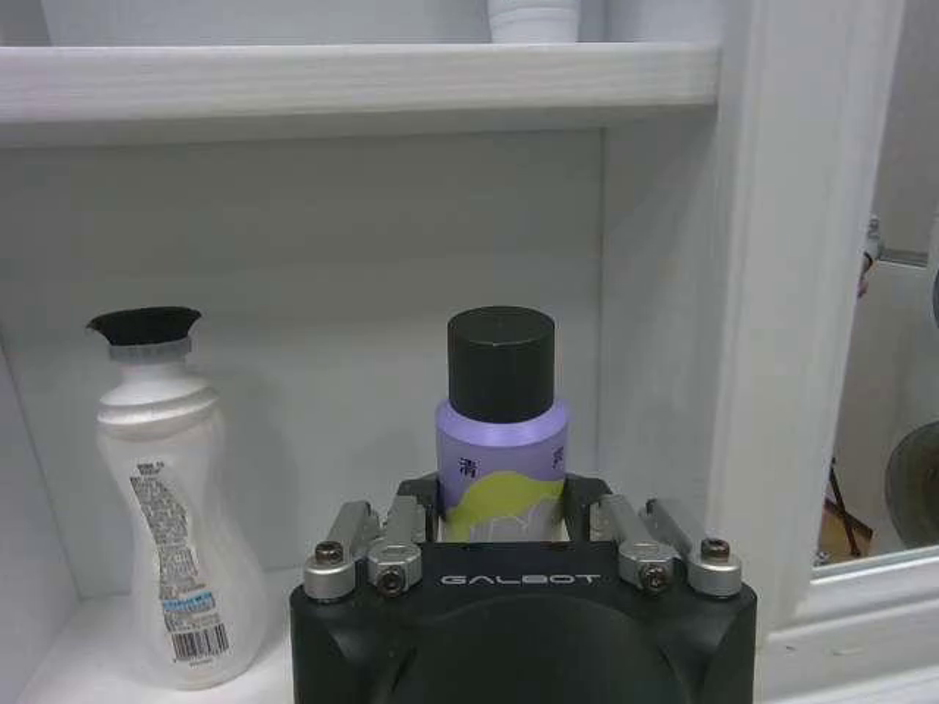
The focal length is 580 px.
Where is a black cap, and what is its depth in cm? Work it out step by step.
Location: (138, 326)
Opposite edges: (142, 309), (145, 344)
Size in the image = √((145 − 142)² + (344 − 309)²) = 35 px
Real size ≈ 1.2 cm
Depth = focal length × real size / size in the image = 580 × 1.2 / 35 = 19.9 cm
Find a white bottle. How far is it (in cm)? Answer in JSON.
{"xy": [197, 593], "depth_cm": 21.2}
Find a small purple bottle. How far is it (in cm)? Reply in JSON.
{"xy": [501, 421], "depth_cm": 17.2}
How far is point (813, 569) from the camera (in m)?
0.231
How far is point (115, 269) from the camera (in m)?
0.242
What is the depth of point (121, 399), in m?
0.195
